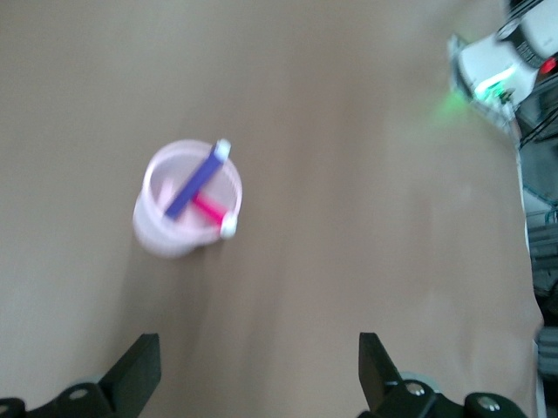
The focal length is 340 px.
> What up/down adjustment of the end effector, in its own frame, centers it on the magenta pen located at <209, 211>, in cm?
The TCP, moving up or down in the gripper's frame to center on the magenta pen located at <209, 211>, needs to go 4.9 cm up.
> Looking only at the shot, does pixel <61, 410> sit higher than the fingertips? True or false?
False.
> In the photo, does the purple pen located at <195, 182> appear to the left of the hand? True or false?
True.
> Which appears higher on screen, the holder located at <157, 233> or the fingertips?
The holder located at <157, 233> is higher in the photo.
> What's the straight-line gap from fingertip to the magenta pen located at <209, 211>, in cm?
The fingertips are 19.2 cm from the magenta pen located at <209, 211>.
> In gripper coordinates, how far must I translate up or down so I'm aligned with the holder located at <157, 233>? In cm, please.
The gripper's vertical error to the holder located at <157, 233>, expressed in its own frame, is 2.9 cm up.
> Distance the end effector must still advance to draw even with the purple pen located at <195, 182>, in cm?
About 15.4 cm.
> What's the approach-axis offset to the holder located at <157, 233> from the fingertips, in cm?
About 15.4 cm along the axis.
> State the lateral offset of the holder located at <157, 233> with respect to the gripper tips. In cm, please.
Probably 10.6 cm left.
